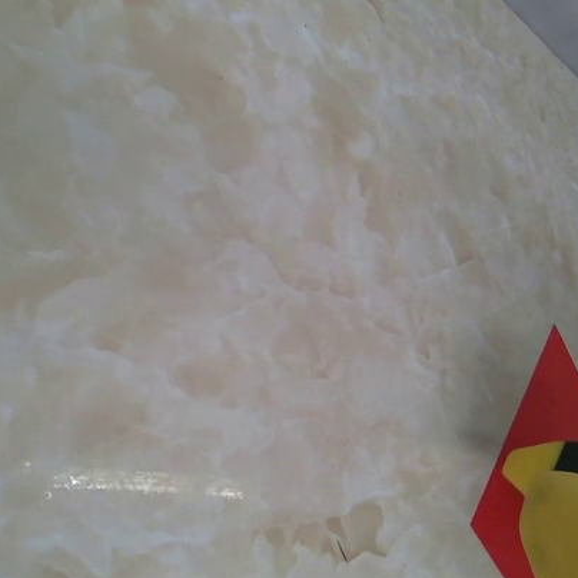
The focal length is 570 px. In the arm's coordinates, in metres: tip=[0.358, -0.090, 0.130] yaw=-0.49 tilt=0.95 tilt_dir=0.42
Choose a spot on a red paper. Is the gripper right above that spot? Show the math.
Red paper: at (558, 411)
Where the gripper would land: (9, 461)
Error right in the image ≈ 0.386 m
Error up in the image ≈ 0.024 m
Image right, in the arm's axes = (cos(yaw), sin(yaw)) = (cos(-0.49), sin(-0.49)) = (0.882, -0.471)
Image up, in the arm's axes = (-sin(yaw), cos(yaw)) = (0.471, 0.882)
Move = error right × image right + error up × image up = 0.386 × (0.882, -0.471) + 0.024 × (0.471, 0.882) = (0.352, -0.161) m
Goal = tip + move = (0.358, -0.090) + (0.352, -0.161) = (0.710, -0.251) m
Distance to move = √(0.352² + (-0.161)²) = 0.387 m
Lined up (within 0.02 m)? 0.387 ≥ 0.02, so no
